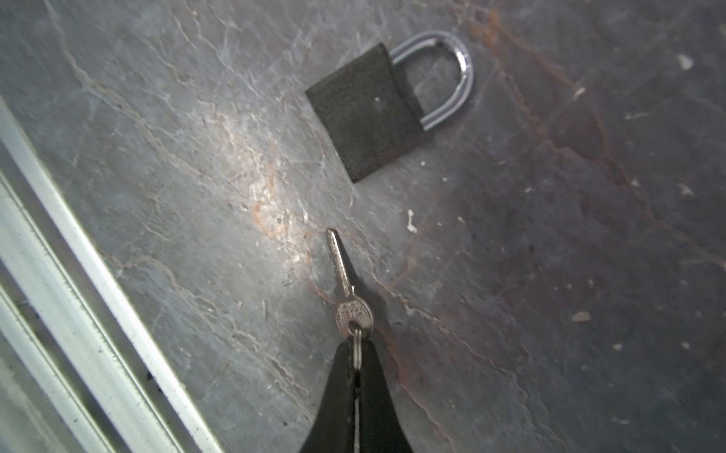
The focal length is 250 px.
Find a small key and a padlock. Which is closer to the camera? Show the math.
Small key: pixel (354, 310), depth ≈ 10.0 cm
Padlock: pixel (366, 107), depth ≈ 7.9 cm
Compare the depths: 7.9 < 10.0
Closer: padlock
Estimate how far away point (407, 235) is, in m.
0.10
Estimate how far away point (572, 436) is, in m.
0.10
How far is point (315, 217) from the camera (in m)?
0.10
